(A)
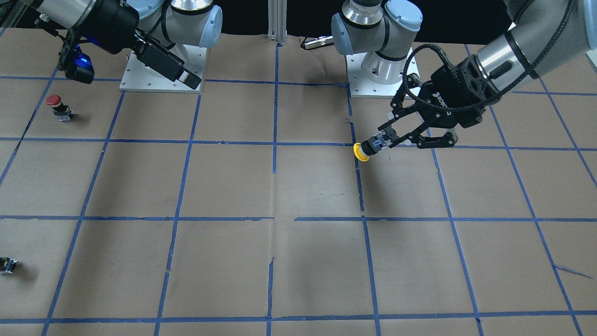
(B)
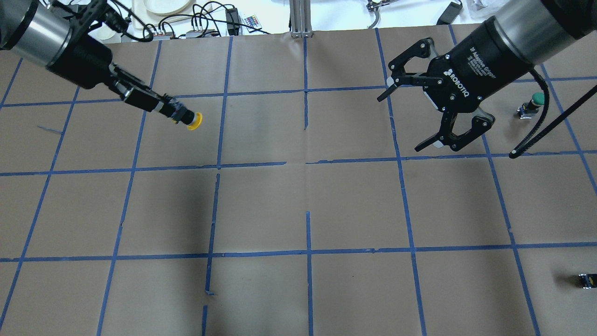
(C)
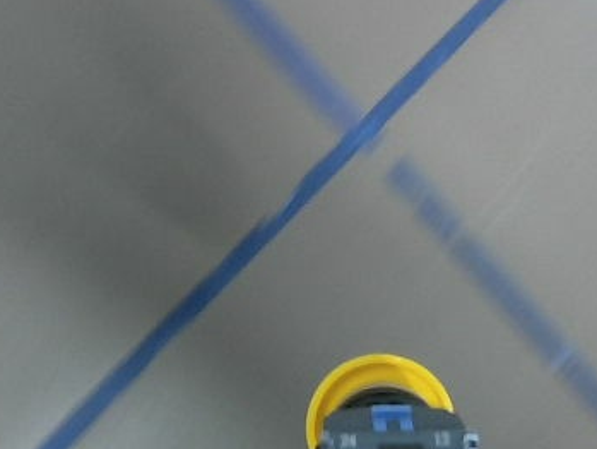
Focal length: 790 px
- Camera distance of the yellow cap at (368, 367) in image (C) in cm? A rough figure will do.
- I'd estimate 21 cm.
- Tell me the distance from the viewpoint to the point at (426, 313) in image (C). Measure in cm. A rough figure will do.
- The depth is 38 cm.
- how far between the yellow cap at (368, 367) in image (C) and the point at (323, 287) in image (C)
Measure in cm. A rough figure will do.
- Roughly 17 cm.
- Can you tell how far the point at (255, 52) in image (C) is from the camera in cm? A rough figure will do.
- The point at (255, 52) in image (C) sits about 39 cm away.
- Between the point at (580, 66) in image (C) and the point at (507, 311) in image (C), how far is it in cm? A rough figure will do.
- It's about 13 cm.
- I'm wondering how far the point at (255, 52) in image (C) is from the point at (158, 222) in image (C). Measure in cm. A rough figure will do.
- The distance is about 9 cm.
